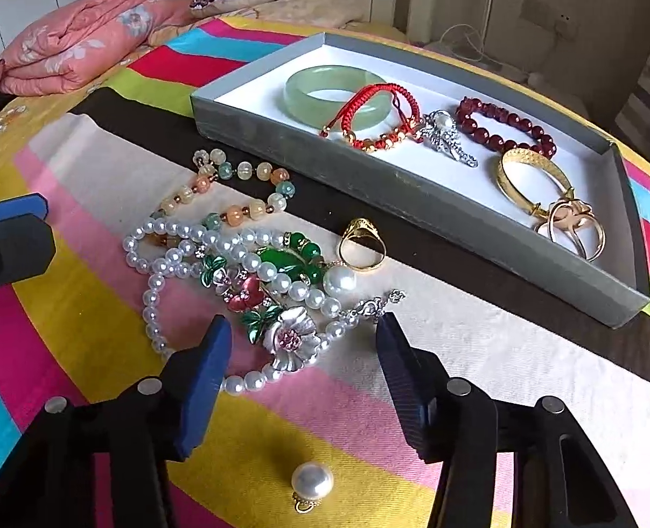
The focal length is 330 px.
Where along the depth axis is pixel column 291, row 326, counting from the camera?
I'd say 12.0 centimetres.
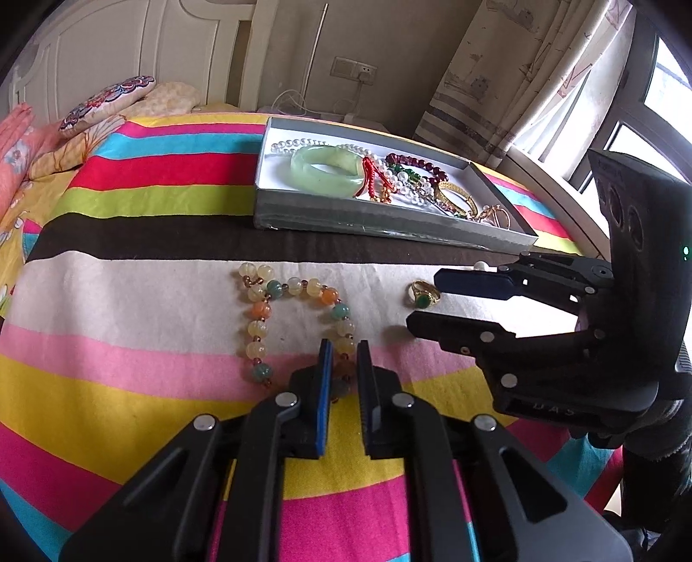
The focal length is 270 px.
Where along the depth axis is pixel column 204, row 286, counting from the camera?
I'd say 13.6 centimetres.
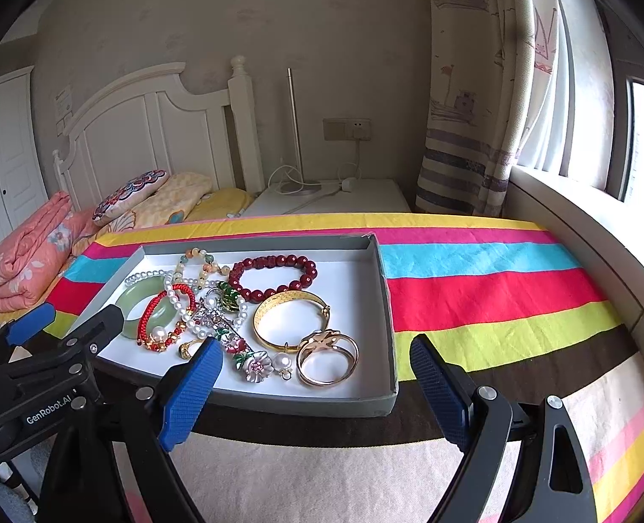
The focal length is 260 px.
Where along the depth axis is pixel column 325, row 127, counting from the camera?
I'd say 90.4 centimetres.
